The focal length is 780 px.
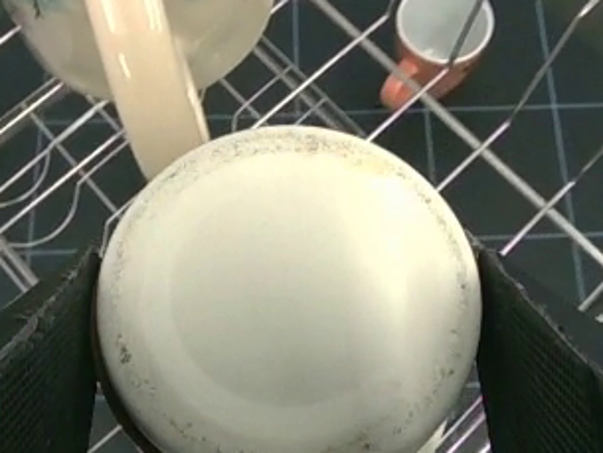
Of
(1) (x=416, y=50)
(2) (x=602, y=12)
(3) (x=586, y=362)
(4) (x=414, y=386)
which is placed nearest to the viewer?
(3) (x=586, y=362)

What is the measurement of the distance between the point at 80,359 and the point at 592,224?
53.7cm

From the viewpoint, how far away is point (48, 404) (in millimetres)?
113

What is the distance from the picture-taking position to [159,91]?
162mm

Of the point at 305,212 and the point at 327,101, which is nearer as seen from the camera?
the point at 305,212

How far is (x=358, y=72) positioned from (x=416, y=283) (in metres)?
0.530

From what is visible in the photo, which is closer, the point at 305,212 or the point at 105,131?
the point at 305,212

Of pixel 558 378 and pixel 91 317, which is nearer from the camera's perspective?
pixel 558 378

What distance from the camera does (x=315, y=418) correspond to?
4.82 inches

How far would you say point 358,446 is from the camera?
0.122m

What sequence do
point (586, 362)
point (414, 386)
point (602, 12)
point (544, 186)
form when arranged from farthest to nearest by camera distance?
point (544, 186) → point (602, 12) → point (414, 386) → point (586, 362)

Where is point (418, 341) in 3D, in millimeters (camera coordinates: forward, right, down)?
(124, 19, 18)

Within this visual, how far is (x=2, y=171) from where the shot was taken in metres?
0.575

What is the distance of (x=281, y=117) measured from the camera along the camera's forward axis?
622 mm

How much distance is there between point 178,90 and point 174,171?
0.104 ft

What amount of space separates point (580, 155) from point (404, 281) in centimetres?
53.3

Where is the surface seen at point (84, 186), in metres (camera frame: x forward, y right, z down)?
(0.567, -0.159, -0.029)

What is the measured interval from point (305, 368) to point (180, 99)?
0.069 meters

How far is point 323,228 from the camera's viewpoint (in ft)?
0.427

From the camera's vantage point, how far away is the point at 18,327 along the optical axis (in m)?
0.107

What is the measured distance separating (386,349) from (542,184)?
517mm

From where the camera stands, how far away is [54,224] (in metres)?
0.561

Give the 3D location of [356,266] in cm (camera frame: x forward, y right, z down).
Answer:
(12.8, 0.9, 0.6)
